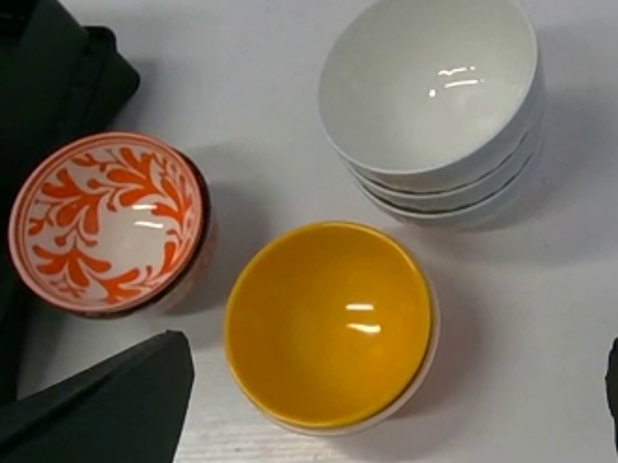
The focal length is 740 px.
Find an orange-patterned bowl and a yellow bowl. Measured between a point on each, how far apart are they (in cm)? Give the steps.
Orange-patterned bowl: at (112, 219), depth: about 47.3 cm
Yellow bowl: at (327, 310), depth: about 42.1 cm
Difference in the image plane: about 15.6 cm
Depth difference = 47.3 - 42.1 = 5.2 cm
Distance = sqrt(difference in the image plane^2 + depth difference^2) = sqrt(15.6^2 + 5.2^2) = 16.4 cm
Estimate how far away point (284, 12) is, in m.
0.553
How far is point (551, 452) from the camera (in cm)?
40.3
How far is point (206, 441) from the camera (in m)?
0.444
